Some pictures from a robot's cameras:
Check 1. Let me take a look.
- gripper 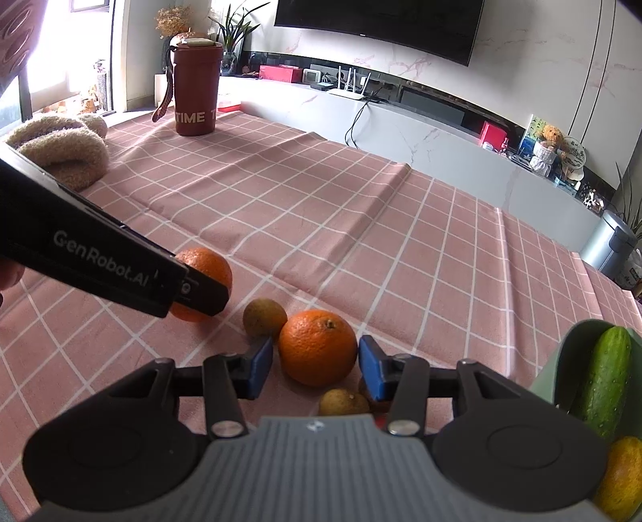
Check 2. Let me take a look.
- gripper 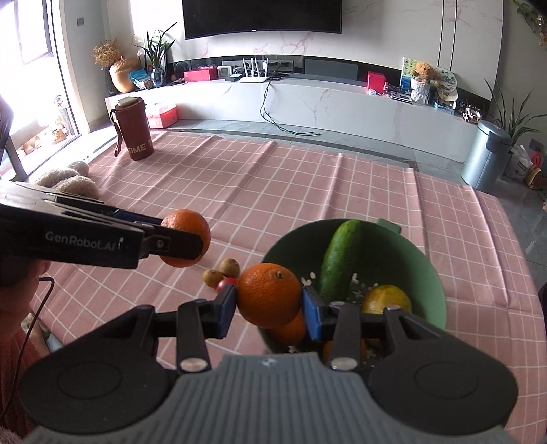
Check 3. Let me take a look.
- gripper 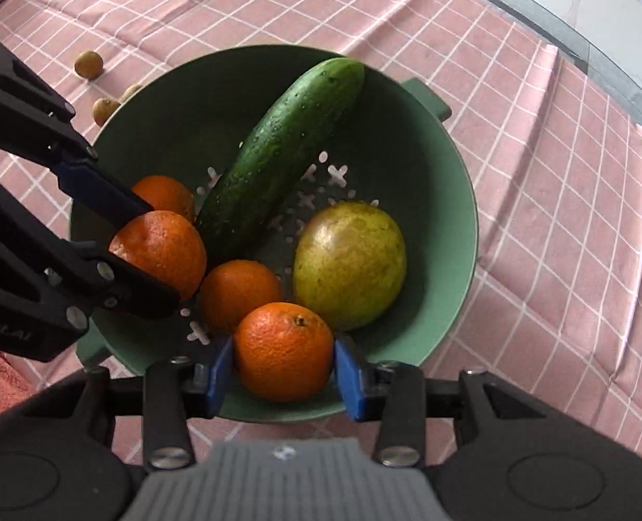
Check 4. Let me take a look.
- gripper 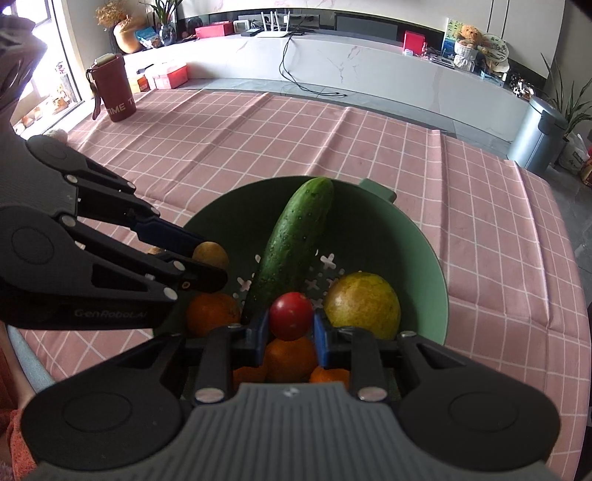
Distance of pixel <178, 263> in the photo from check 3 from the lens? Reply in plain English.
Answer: Close to 0.155 m.
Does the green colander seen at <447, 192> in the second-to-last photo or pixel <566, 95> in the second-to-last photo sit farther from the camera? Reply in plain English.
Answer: Pixel <566, 95> in the second-to-last photo, by depth.
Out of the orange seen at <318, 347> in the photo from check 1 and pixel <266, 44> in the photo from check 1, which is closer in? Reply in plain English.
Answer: The nearer one is the orange seen at <318, 347> in the photo from check 1.
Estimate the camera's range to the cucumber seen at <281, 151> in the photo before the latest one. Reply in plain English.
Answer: Depth: 0.193 m.
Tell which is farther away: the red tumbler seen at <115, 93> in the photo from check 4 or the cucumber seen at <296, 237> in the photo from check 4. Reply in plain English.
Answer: The red tumbler, by depth.
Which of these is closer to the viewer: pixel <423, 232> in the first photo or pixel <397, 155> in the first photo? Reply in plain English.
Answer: I'd say pixel <423, 232> in the first photo.
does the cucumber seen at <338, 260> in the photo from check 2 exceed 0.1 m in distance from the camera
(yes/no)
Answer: Yes
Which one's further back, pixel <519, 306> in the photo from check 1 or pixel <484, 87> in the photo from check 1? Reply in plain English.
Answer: The farther one is pixel <484, 87> in the photo from check 1.
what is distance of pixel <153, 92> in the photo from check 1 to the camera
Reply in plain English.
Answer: That's 2.044 m.
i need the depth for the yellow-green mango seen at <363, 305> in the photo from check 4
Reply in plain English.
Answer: I'd estimate 0.177 m.
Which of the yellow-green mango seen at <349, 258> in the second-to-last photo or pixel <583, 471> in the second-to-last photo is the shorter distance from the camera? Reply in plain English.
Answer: That would be pixel <583, 471> in the second-to-last photo.
